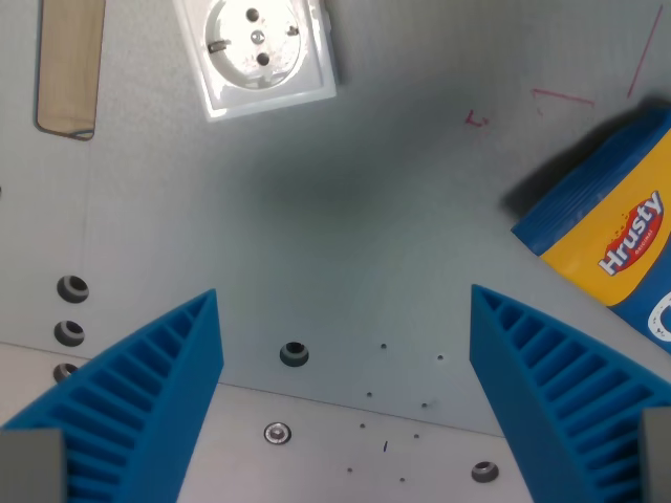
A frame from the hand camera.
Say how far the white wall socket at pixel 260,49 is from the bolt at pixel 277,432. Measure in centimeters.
Looks like 24.1 cm.
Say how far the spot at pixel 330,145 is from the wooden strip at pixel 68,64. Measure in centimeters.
Looks like 13.8 cm.
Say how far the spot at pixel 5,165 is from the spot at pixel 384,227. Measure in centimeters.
Looks like 20.7 cm.
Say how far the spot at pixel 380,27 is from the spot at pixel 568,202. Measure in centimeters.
Looks like 12.8 cm.
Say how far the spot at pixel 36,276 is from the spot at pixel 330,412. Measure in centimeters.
Looks like 19.5 cm.
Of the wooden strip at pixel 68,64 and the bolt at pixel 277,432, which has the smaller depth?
The wooden strip.
